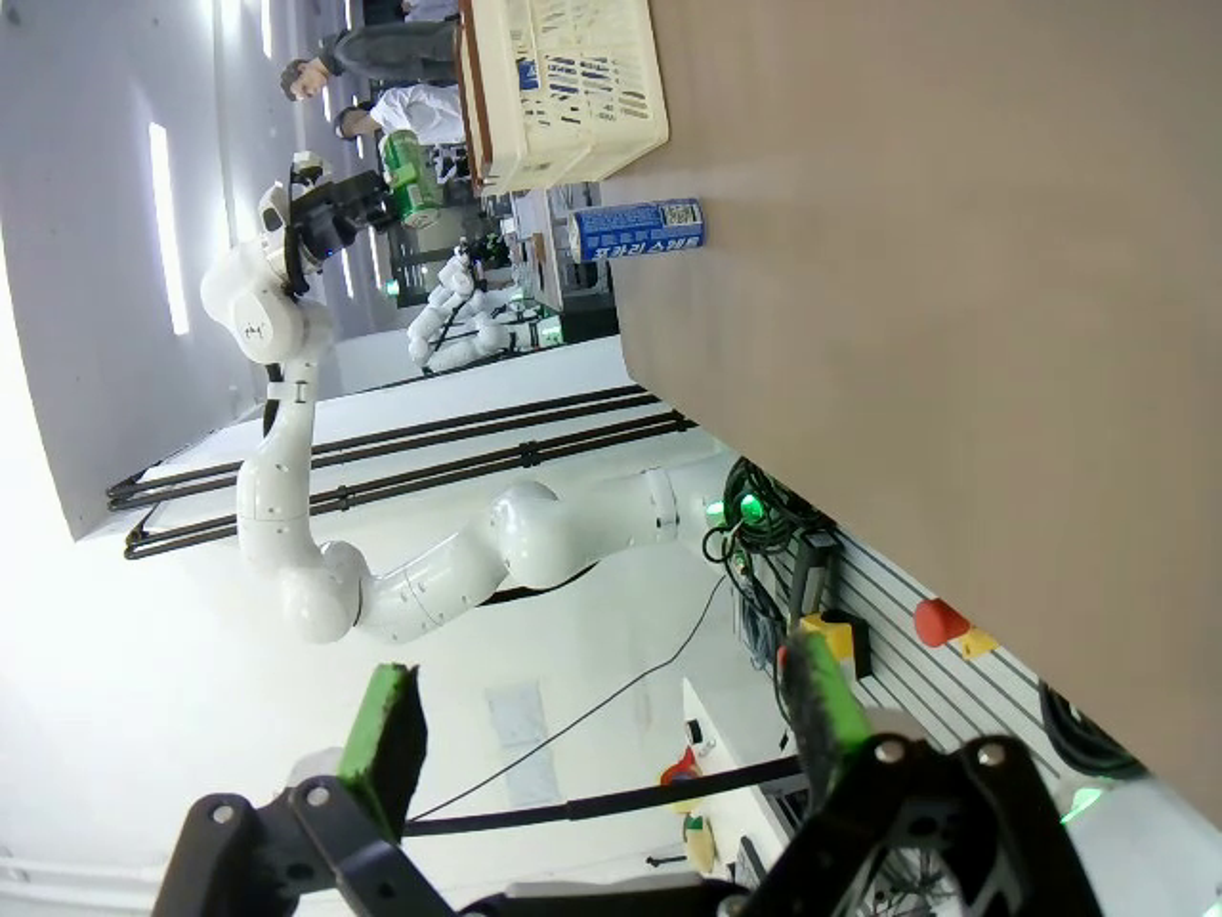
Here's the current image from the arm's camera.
So how long's the blue can?
13.9 centimetres
Q: distance between the basket at (558, 75) and the blue can at (655, 228)?
21.1 centimetres
Looking at this photo, what's the depth of the blue can?
66.2 centimetres
